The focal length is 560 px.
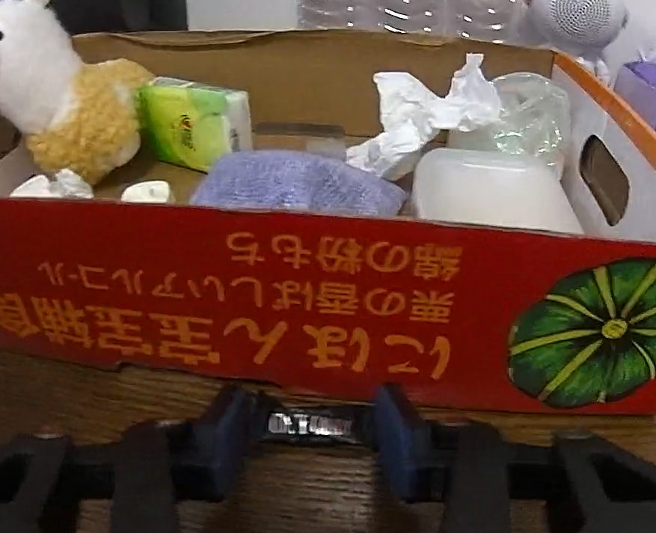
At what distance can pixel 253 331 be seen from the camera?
0.15 metres

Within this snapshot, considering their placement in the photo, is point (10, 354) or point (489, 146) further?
point (489, 146)

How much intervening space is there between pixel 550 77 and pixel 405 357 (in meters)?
0.24

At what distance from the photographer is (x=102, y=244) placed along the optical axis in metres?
0.14

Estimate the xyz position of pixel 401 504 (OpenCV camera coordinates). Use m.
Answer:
(0.020, 0.065, 0.141)

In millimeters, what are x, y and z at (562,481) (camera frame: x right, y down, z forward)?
(37, 34, 78)

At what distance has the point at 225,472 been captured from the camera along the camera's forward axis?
0.09 m

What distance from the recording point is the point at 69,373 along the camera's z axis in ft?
0.58

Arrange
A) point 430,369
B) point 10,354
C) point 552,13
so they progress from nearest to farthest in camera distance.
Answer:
point 430,369 → point 10,354 → point 552,13

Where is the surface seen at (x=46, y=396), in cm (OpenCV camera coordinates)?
(-9.4, 4.4, 16.7)

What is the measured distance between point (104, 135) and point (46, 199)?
0.14m

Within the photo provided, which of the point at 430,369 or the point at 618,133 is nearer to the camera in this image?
the point at 430,369

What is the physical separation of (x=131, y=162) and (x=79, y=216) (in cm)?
17.9

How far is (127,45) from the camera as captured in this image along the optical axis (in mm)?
325

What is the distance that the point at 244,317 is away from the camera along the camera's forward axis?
0.494 ft

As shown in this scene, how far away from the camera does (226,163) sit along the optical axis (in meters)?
0.25

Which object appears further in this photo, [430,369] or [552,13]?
[552,13]

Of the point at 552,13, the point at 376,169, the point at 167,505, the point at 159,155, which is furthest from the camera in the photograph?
the point at 552,13

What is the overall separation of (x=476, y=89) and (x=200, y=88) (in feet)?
0.44

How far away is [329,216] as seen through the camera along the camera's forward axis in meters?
0.13

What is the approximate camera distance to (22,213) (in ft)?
0.45

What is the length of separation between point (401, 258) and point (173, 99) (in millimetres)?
193
